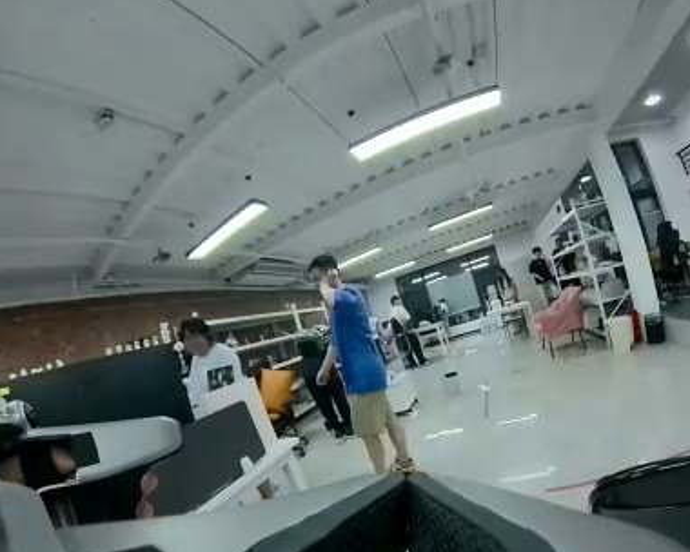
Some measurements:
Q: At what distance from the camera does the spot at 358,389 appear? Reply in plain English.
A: The distance between the lens and the spot at 358,389 is 1565 mm.
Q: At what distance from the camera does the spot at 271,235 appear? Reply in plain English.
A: The distance between the lens and the spot at 271,235 is 4212 mm.
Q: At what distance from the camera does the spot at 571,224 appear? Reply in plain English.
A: The distance between the lens and the spot at 571,224 is 3297 mm.
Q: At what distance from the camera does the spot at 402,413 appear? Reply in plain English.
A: The distance between the lens and the spot at 402,413 is 2975 mm.
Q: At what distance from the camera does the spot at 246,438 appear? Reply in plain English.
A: The distance between the lens and the spot at 246,438 is 930 mm.
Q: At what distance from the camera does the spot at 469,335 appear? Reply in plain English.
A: The distance between the lens and the spot at 469,335 is 4923 mm.
